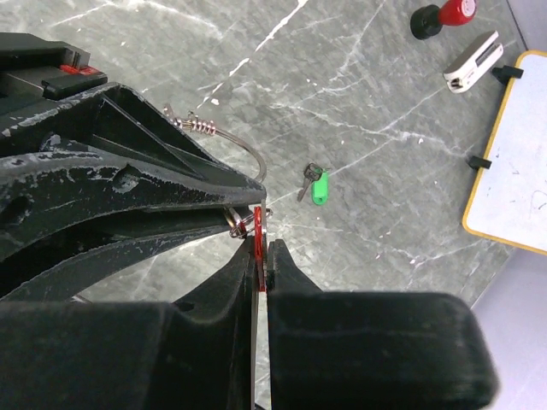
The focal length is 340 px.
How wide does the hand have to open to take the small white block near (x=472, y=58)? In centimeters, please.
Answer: 4.6 cm.
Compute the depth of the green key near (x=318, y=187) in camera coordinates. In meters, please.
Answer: 0.448 m.
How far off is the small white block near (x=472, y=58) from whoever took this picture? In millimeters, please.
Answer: 482 mm.
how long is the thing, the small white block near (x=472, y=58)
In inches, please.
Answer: 3.8 in.
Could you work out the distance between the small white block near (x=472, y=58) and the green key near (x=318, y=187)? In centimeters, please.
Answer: 29.8 cm.
